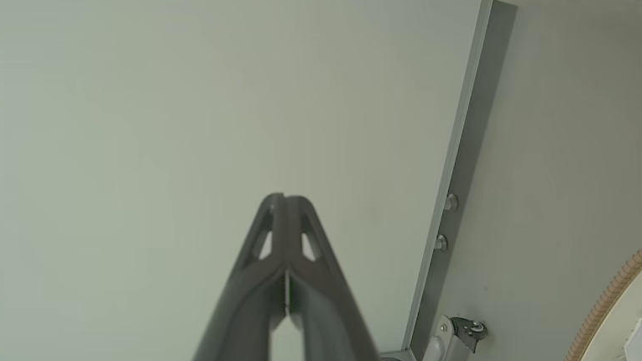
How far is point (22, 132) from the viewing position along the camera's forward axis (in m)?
0.62

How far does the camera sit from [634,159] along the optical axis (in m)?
0.55

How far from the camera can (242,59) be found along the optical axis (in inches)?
25.90

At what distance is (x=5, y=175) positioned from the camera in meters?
0.64

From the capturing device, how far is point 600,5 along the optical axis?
0.747 feet

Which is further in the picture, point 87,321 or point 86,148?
point 87,321

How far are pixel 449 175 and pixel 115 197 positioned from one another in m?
0.62

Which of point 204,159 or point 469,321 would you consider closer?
point 204,159

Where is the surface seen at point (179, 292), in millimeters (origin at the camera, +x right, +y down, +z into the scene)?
(-293, 232, 807)

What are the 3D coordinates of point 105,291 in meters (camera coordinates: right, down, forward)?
(-0.436, 0.225, 0.769)

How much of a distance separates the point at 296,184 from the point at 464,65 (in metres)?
0.35

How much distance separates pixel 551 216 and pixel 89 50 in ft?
2.54

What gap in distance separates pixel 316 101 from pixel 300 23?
126 millimetres

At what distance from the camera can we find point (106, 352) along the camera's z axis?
82.7 centimetres

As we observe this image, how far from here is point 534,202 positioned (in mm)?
722

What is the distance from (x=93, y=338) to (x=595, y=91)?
100.6 centimetres

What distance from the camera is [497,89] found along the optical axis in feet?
2.66

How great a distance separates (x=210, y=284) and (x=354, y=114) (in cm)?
44.4

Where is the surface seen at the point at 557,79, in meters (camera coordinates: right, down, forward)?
(0.368, -0.157, 0.681)

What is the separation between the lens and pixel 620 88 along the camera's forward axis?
0.57 m

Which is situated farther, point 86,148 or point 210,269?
point 210,269
